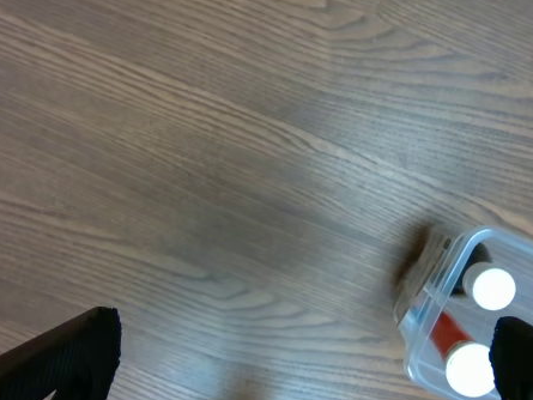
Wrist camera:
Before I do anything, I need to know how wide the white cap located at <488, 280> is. approx. 34 millimetres
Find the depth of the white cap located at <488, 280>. approx. 265 millimetres
